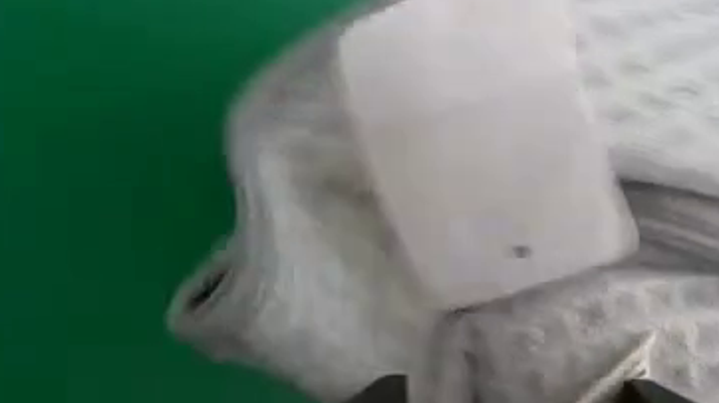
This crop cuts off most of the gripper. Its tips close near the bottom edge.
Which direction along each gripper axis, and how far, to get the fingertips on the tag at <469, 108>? 0.8 centimeters to the left, 4.5 centimeters up, 2.4 centimeters forward
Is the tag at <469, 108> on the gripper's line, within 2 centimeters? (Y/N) N
